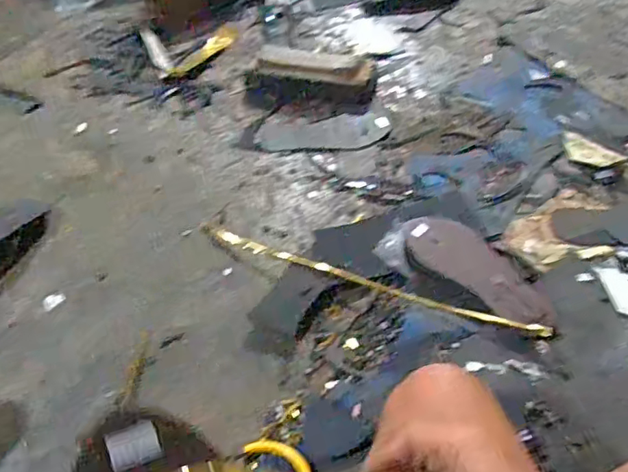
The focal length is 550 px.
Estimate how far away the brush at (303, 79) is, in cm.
104.1
